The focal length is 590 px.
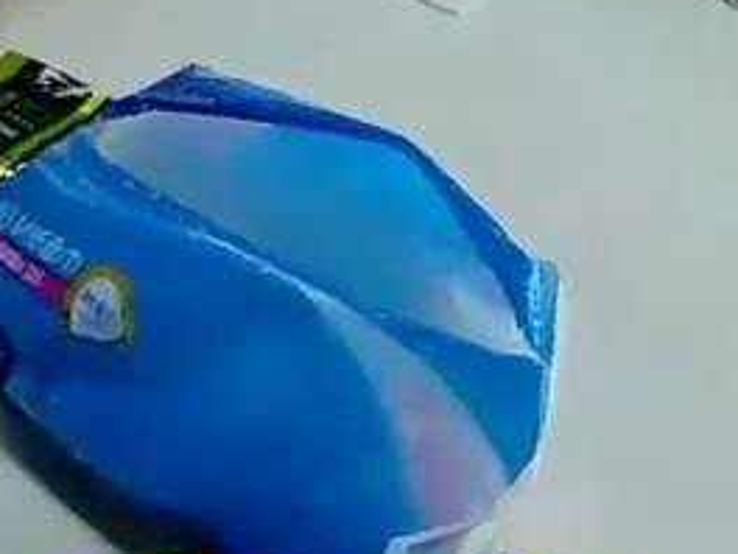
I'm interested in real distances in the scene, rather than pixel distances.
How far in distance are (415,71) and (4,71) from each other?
19.8 centimetres

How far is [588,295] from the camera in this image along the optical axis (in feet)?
0.681

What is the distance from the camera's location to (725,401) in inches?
7.46

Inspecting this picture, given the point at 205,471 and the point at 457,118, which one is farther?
the point at 457,118

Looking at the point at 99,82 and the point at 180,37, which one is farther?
the point at 180,37

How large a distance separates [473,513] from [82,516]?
91 millimetres

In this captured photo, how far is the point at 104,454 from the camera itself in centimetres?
9.9

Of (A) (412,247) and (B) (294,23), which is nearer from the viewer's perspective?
(A) (412,247)

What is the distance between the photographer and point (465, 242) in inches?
4.40

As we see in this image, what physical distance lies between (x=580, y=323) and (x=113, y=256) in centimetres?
15.5

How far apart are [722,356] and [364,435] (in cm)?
18.2

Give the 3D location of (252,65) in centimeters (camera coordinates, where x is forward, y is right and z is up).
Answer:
(25.7, -5.3, 9.8)

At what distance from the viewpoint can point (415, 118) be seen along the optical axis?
0.838ft

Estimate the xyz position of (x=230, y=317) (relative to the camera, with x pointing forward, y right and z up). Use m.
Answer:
(0.096, -0.023, -0.007)

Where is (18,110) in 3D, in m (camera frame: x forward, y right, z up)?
(0.202, -0.141, 0.068)

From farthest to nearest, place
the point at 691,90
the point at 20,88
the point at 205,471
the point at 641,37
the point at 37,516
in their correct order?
1. the point at 641,37
2. the point at 691,90
3. the point at 20,88
4. the point at 37,516
5. the point at 205,471

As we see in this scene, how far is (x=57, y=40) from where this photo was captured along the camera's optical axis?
0.243 metres

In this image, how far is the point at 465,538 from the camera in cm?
9.3

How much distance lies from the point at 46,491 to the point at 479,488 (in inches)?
3.99

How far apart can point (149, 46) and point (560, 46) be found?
10.23 inches

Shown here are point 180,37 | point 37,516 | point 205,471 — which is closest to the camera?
point 205,471

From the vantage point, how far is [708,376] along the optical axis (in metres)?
0.195

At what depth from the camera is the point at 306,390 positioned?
0.093 meters
